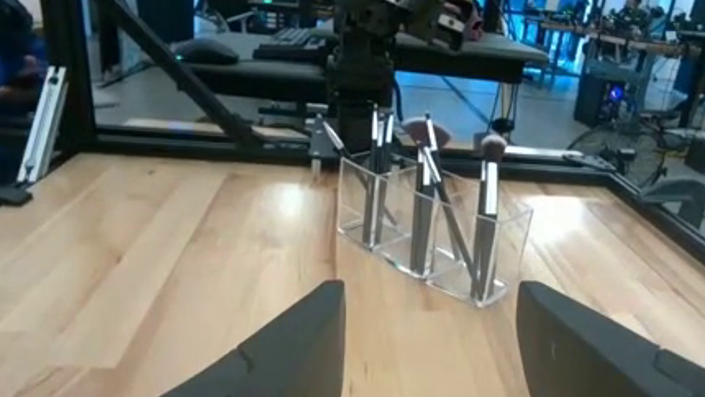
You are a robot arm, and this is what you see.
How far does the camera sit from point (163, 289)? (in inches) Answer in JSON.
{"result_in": 17.0}
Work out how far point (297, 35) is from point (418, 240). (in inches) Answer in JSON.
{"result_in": 35.6}
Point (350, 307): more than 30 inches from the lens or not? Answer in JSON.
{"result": false}
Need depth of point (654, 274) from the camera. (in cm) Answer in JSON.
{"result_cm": 51.0}
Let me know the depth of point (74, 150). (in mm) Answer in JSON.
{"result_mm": 708}
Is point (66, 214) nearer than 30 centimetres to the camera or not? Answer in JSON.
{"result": false}
